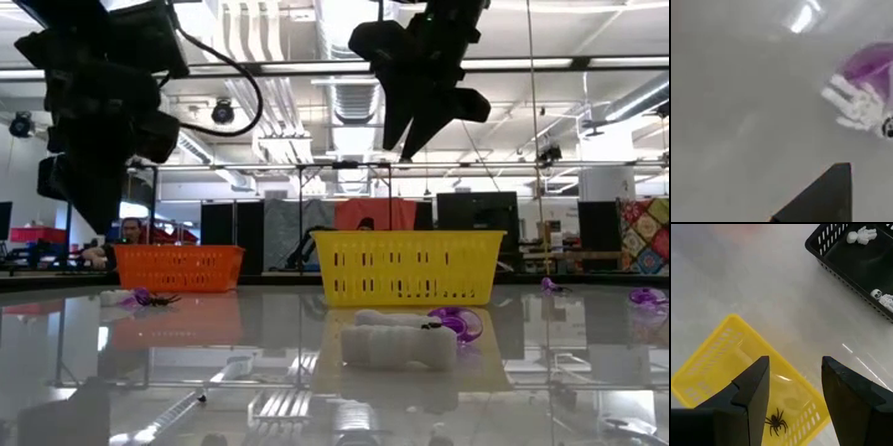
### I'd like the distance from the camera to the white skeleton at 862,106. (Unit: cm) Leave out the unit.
16.9

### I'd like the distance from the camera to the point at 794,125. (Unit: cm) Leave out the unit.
16.6

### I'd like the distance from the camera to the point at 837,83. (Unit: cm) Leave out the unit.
16.5

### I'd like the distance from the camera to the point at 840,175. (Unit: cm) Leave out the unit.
9.8

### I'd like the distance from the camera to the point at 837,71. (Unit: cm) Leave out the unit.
16.4

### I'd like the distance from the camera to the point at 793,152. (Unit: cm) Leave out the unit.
16.8

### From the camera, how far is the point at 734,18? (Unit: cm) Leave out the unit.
15.3

